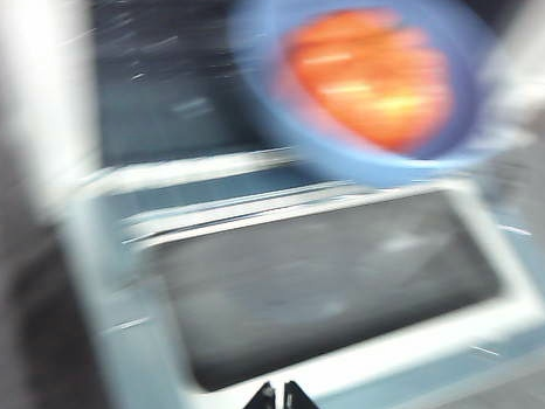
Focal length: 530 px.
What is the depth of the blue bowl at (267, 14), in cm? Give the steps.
Physical size ≈ 14.9 cm
Edges: (247, 88), (492, 88)
Size in pixels = 492 - 247 = 245 px
Distance from the camera = focal length × physical size / size in pixels = 530 × 14.9 / 245 = 32.2 cm
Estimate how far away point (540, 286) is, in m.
0.406
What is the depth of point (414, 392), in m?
0.289
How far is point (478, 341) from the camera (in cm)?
31.9
